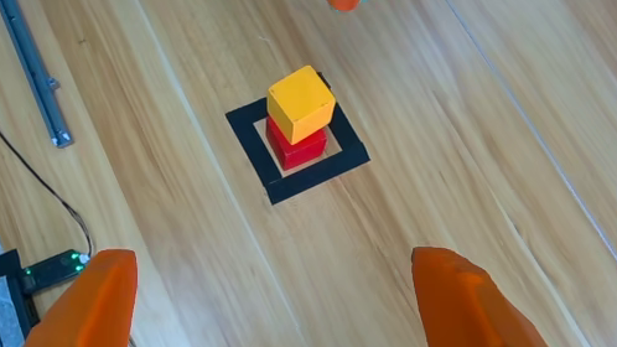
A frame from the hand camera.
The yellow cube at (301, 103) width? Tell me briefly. About 2.0 inches across.
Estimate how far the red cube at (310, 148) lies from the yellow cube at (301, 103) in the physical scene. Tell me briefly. 2.3 inches or so.
